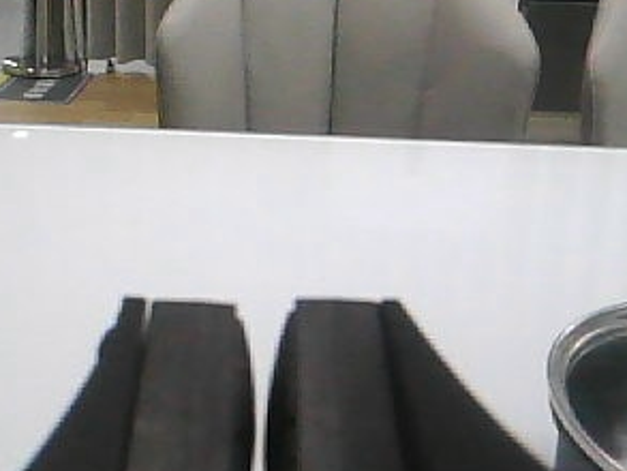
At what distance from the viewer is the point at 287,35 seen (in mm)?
1361

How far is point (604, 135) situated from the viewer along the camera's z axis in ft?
4.19

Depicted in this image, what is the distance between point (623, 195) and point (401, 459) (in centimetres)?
77.1

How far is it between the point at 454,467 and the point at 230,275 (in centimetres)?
57.2

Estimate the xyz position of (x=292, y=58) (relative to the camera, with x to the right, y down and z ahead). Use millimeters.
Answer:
(-28, -232, 1368)

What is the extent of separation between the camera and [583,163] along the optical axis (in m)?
0.90

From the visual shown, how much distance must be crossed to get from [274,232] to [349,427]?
2.063 feet

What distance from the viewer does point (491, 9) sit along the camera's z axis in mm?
1306

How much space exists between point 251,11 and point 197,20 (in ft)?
0.31

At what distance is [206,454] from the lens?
0.09 meters

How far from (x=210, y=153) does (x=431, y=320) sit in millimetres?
317

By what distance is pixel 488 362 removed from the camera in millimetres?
572

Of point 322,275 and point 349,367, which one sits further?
point 322,275

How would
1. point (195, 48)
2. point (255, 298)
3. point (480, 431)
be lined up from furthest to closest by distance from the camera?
point (195, 48), point (255, 298), point (480, 431)

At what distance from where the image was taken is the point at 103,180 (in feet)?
2.61

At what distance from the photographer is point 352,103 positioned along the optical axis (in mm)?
1394

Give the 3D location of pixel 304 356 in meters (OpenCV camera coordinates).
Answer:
(-0.001, 0.012, 0.103)

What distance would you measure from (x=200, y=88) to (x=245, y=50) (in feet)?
0.32

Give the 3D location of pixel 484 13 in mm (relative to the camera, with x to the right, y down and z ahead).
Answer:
(214, -277, 1305)

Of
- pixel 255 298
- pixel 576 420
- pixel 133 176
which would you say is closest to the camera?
pixel 576 420

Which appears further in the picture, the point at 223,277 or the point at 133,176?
the point at 133,176

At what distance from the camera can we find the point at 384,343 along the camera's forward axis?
10.6 cm

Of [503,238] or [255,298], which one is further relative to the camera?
[503,238]
